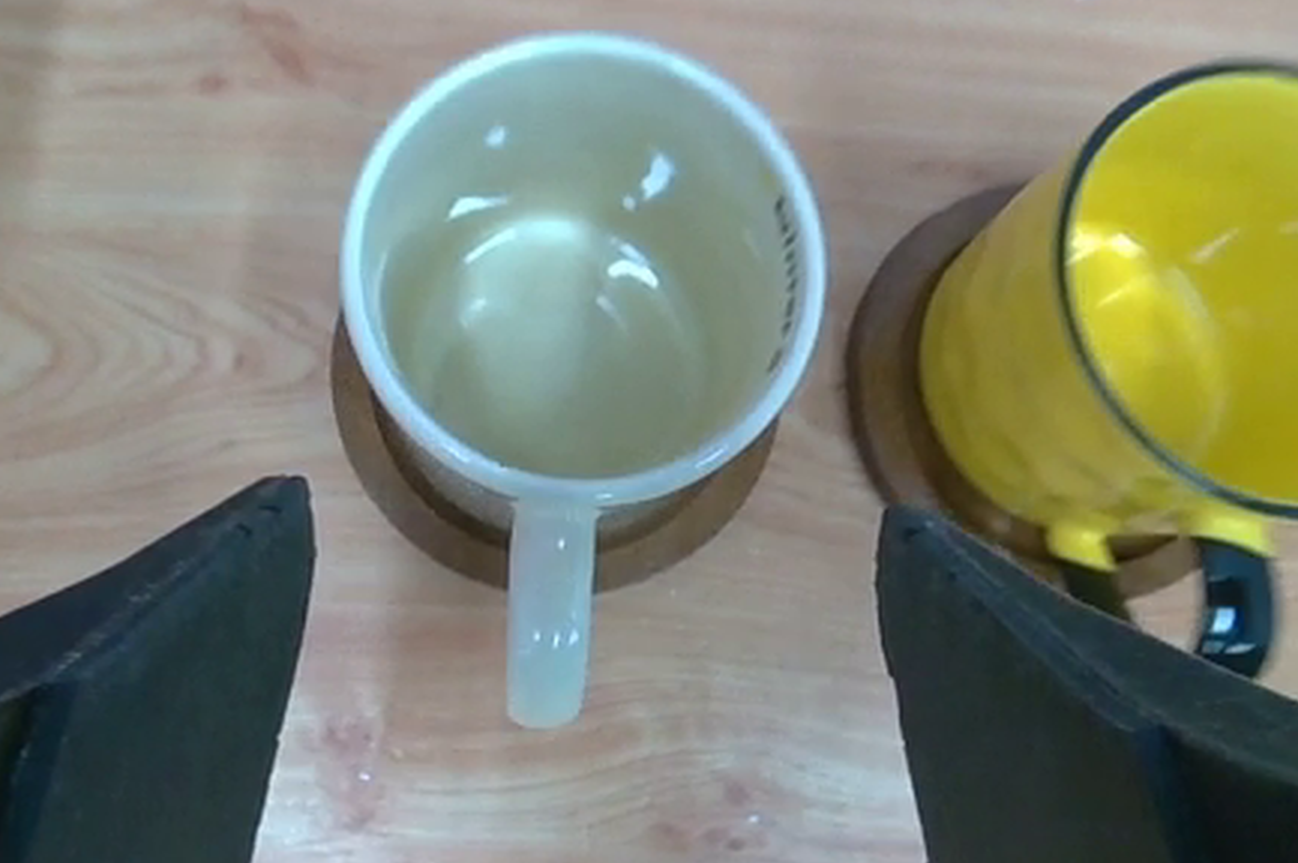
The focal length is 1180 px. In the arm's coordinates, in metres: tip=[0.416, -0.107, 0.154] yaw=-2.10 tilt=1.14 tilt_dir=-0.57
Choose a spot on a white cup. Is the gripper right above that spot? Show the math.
White cup: at (583, 262)
Where the gripper would land: (567, 562)
Gap right in the picture ≈ 0.006 m
Gap up in the picture ≈ 0.081 m
Picture right, in the arm's axes = (cos(yaw), sin(yaw)) = (cos(-2.10), sin(-2.10)) = (-0.505, -0.863)
Picture up, in the arm's axes = (-sin(yaw), cos(yaw)) = (0.863, -0.505)
Move = gap right · picture right + gap up · picture up = 0.006 · (-0.505, -0.863) + 0.081 · (0.863, -0.505) = (0.067, -0.046) m
Target = tip + move = (0.416, -0.107) + (0.067, -0.046) = (0.483, -0.153) m
Distance to move = √(0.067² + (-0.046)²) = 0.081 m
Lined up (within 0.02 m)? 0.081 ≥ 0.02, so no
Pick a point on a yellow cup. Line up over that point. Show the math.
Yellow cup: at (1227, 322)
Where the gripper would land: (567, 562)
Gap right in the picture ≈ 0.162 m
Gap up in the picture ≈ 0.069 m
Picture right, in the arm's axes = (cos(yaw), sin(yaw)) = (cos(-2.10), sin(-2.10)) = (-0.505, -0.863)
Picture up, in the arm's axes = (-sin(yaw), cos(yaw)) = (0.863, -0.505)
Move = gap right · picture right + gap up · picture up = 0.162 · (-0.505, -0.863) + 0.069 · (0.863, -0.505) = (-0.022, -0.175) m
Target = tip + move = (0.416, -0.107) + (-0.022, -0.175) = (0.394, -0.282) m
Distance to move = √((-0.022)² + (-0.175)²) = 0.176 m
Lined up before the move (within 0.02 m)? 0.176 ≥ 0.02, so no
